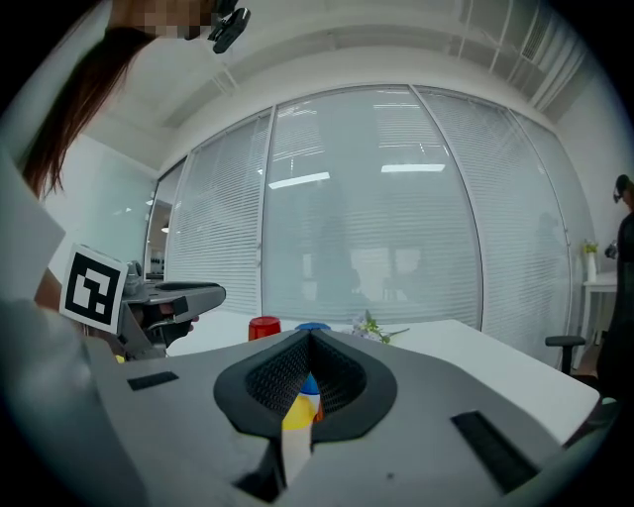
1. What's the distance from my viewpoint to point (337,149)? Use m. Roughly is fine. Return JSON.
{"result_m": 0.73}
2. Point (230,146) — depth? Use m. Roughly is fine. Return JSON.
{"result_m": 1.02}
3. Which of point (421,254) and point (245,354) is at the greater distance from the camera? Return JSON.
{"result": "point (421,254)"}
